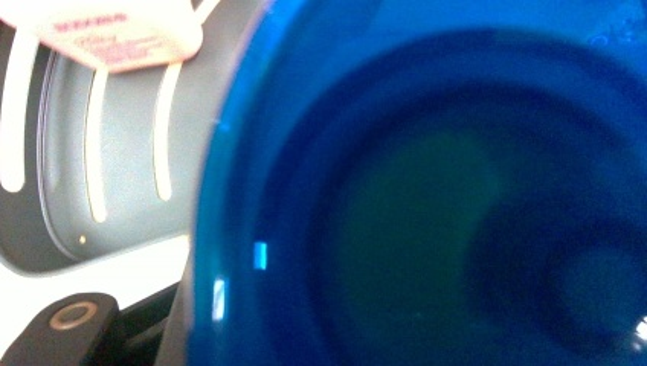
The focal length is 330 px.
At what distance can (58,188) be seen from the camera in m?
0.194

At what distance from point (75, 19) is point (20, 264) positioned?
0.122m

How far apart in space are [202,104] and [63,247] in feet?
0.384

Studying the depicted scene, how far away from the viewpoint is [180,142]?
0.198 m

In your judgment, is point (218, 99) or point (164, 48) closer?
point (164, 48)

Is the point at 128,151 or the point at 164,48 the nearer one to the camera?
the point at 164,48

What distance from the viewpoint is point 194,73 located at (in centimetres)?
19.8

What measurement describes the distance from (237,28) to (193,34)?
34mm

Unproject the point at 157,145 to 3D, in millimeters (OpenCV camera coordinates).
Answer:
(-99, -23, 197)

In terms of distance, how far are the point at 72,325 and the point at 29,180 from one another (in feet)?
0.599

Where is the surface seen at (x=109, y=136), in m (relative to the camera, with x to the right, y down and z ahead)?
(-0.128, -0.028, 0.196)

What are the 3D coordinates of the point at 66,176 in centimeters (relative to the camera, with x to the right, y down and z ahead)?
(-15.3, -0.4, 19.5)

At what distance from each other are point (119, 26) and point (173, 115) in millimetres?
62

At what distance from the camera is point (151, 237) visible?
0.196 metres

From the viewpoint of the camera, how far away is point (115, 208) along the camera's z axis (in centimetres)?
19.6

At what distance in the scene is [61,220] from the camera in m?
0.194

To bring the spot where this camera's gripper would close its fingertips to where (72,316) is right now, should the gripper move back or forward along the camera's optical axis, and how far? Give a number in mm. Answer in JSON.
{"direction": "back", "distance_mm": 54}

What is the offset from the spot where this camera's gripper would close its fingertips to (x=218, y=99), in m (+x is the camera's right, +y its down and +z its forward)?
(-0.073, -0.052, 0.087)

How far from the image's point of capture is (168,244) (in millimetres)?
196

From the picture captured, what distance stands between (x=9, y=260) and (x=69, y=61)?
11.4cm

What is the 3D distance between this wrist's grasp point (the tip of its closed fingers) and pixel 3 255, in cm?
17.6

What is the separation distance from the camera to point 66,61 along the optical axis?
0.636 ft

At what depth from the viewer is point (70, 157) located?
0.195m

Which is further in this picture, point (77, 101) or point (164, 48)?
point (77, 101)

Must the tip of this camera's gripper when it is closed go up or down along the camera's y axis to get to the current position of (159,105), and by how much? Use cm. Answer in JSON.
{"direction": "up", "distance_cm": 4.8}
